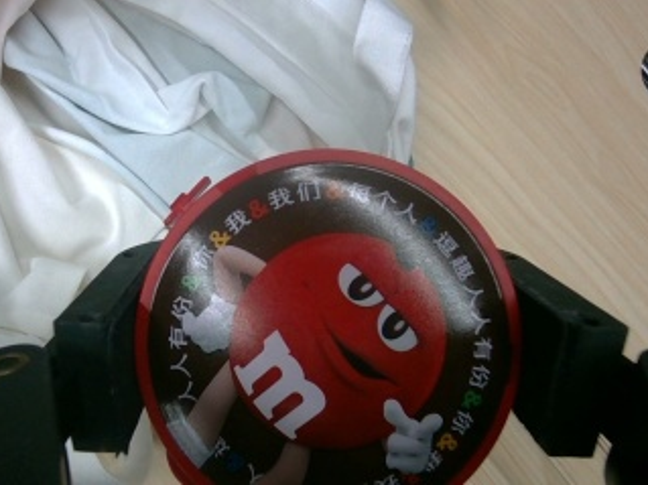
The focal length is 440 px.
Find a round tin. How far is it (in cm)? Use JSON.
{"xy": [328, 321], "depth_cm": 6.9}
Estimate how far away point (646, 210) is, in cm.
31.1
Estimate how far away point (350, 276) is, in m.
0.069
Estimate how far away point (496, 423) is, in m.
0.071
